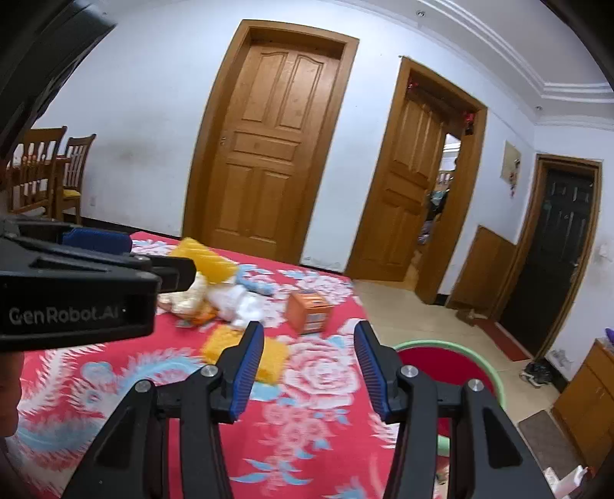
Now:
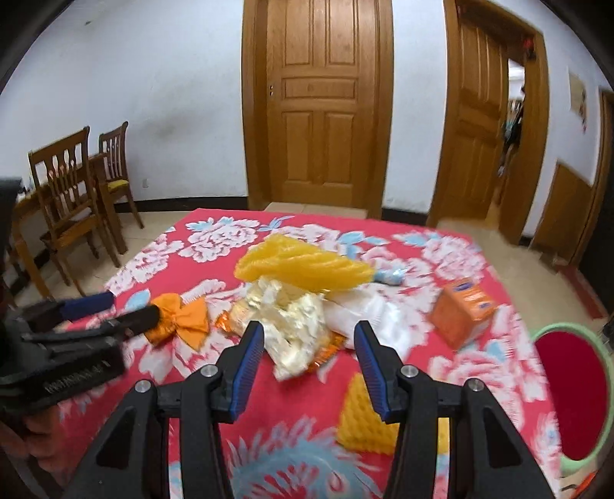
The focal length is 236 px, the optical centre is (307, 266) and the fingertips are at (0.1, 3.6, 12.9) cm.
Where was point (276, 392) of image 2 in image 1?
[174, 332]
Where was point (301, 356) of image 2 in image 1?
[187, 302]
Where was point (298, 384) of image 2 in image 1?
[188, 331]
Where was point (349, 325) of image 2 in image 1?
[221, 302]
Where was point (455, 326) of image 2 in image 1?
[298, 316]
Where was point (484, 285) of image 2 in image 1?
[342, 306]
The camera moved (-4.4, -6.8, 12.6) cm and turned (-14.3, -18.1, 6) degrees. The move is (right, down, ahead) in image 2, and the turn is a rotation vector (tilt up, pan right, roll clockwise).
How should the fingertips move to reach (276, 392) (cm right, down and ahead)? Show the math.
Match in image 1: (174, 332)
Lens distortion: large, but it mostly cancels out here
With the camera's turn undone = (174, 332) rotated by (14.3, 18.1, -6) degrees = (267, 275)
Parallax in y = 275 - 392 = -117 px
Pixels from centre = 275 - 266 = 9 px
Depth = (focal length * move down - pixels from centre * move ahead) / parallax = (236 * (-6.8) - 9 * 12.6) / (-117) = (-1604.8 - 113.4) / (-117) = -1718.2 / (-117) = 14.7 cm
Right of the camera ≈ -2.1 cm
Down from the camera ≈ 8.8 cm
Offset = (right, down, depth) - fingertips = (-2.1, 8.8, 14.7) - (0.1, 3.6, 12.9) = (-2.2, 5.2, 1.8) cm
Between the fingers? no
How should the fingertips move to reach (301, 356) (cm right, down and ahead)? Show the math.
Match in image 1: (187, 302)
Lens distortion: large, but it mostly cancels out here
With the camera's turn undone = (187, 302) rotated by (14.3, 18.1, -6) degrees = (272, 249)
Parallax in y = 249 - 356 = -107 px
Pixels from centre = 249 - 266 = -17 px
Depth = (focal length * move down - pixels from centre * move ahead) / parallax = (236 * (-6.8) - (-17) * 12.6) / (-107) = (-1604.8 - (-214.2)) / (-107) = -1390.6 / (-107) = 13.0 cm
Right of the camera ≈ -0.3 cm
Down from the camera ≈ 5.2 cm
Offset = (right, down, depth) - fingertips = (-0.3, 5.2, 13.0) - (0.1, 3.6, 12.9) = (-0.4, 1.6, 0.1) cm
Between the fingers? maybe
